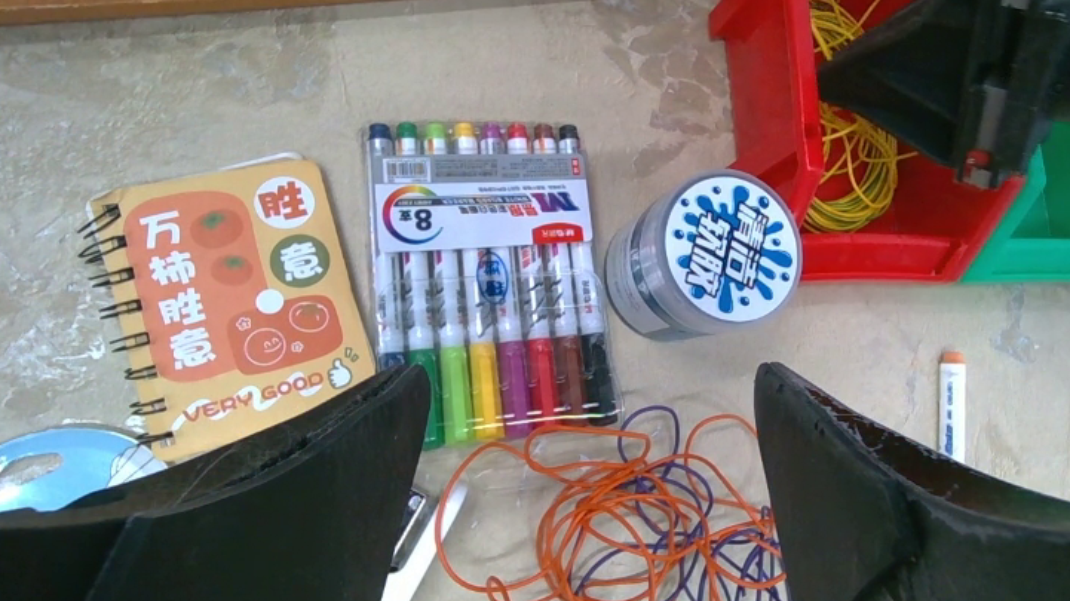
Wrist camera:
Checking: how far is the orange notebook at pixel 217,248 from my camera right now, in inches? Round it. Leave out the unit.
10
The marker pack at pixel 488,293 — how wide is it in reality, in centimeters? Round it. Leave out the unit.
10
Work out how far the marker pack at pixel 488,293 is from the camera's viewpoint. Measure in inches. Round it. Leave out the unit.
11
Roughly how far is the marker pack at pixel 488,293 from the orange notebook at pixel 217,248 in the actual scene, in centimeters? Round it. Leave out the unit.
11
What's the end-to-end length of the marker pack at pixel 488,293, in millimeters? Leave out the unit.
140
